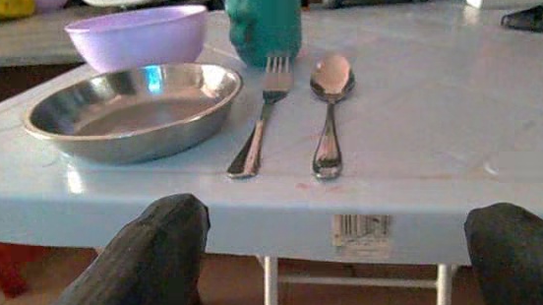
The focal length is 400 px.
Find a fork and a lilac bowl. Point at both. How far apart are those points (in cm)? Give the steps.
Fork: at (277, 83), depth ≈ 35.3 cm
Lilac bowl: at (161, 35), depth ≈ 36.1 cm
Gap across the image ≈ 11.5 cm
Depth gap = 36.1 - 35.3 = 0.8 cm
Total distance = √(gap across the image² + depth gap²) = √(11.5² + 0.8²) = 11.5 cm
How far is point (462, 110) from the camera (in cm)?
29.0
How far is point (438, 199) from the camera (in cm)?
19.8
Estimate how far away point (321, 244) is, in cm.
20.4
